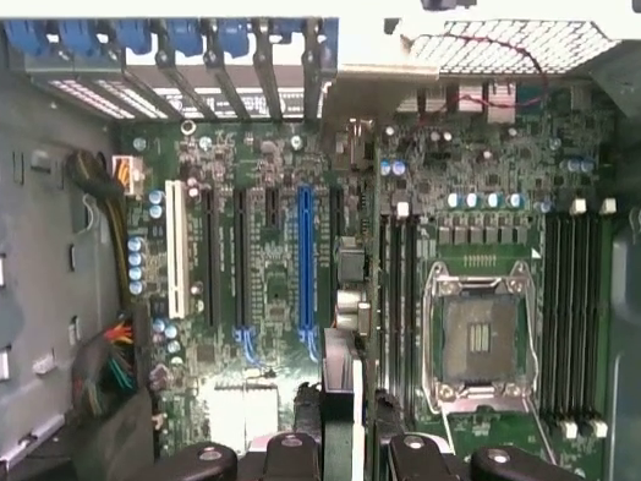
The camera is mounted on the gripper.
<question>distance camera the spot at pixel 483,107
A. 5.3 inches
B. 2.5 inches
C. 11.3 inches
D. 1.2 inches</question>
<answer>C</answer>
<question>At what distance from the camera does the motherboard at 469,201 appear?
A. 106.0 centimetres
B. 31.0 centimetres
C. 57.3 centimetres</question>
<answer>B</answer>
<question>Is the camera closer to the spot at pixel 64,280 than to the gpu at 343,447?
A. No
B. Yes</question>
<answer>A</answer>
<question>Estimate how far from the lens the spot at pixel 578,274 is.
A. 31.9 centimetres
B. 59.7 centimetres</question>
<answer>A</answer>
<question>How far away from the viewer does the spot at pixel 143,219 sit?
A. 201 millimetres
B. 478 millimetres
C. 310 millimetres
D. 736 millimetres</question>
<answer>C</answer>
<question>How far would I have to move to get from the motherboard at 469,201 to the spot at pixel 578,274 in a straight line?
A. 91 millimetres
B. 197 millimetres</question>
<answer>A</answer>
